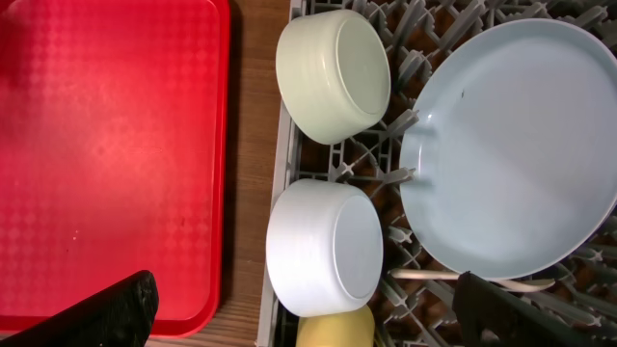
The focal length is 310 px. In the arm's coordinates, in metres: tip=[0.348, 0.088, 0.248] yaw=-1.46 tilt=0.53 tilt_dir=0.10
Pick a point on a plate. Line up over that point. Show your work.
Plate: at (510, 145)
Spot straight below the gripper: (305, 239)
Error right in the picture ~ 0.156 m
Error up in the picture ~ 0.070 m
Picture right, in the arm's axes = (cos(yaw), sin(yaw)) = (cos(-1.46), sin(-1.46)) = (0.111, -0.994)
Picture up, in the arm's axes = (-sin(yaw), cos(yaw)) = (0.994, 0.111)
Move = error right * picture right + error up * picture up = 0.156 * (0.111, -0.994) + 0.070 * (0.994, 0.111) = (0.087, -0.147) m
New position = tip + move = (0.348, 0.088) + (0.087, -0.147) = (0.435, -0.059) m
Length of the move = sqrt(0.087**2 + (-0.147)**2) = 0.171 m
Lined up before moving (within 0.02 m)? 0.171 >= 0.02, so no
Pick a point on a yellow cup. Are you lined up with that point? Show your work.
Yellow cup: at (332, 331)
Spot straight below the gripper: (305, 239)
Error right in the picture ~ 0.022 m
Error up in the picture ~ -0.079 m
Picture right, in the arm's axes = (cos(yaw), sin(yaw)) = (cos(-1.46), sin(-1.46)) = (0.111, -0.994)
Picture up, in the arm's axes = (-sin(yaw), cos(yaw)) = (0.994, 0.111)
Move = error right * picture right + error up * picture up = 0.022 * (0.111, -0.994) + (-0.079) * (0.994, 0.111) = (-0.076, -0.031) m
New position = tip + move = (0.348, 0.088) + (-0.076, -0.031) = (0.272, 0.057) m
Length of the move = sqrt((-0.076)**2 + (-0.031)**2) = 0.082 m
Lined up (within 0.02 m)? 0.082 >= 0.02, so no
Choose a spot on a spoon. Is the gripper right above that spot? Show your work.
Spoon: at (435, 276)
Spot straight below the gripper: (305, 239)
Error right in the picture ~ 0.131 m
Error up in the picture ~ -0.047 m
Picture right, in the arm's axes = (cos(yaw), sin(yaw)) = (cos(-1.46), sin(-1.46)) = (0.111, -0.994)
Picture up, in the arm's axes = (-sin(yaw), cos(yaw)) = (0.994, 0.111)
Move = error right * picture right + error up * picture up = 0.131 * (0.111, -0.994) + (-0.047) * (0.994, 0.111) = (-0.032, -0.135) m
New position = tip + move = (0.348, 0.088) + (-0.032, -0.135) = (0.316, -0.047) m
Length of the move = sqrt((-0.032)**2 + (-0.135)**2) = 0.139 m
Lined up (within 0.02 m)? 0.139 >= 0.02, so no
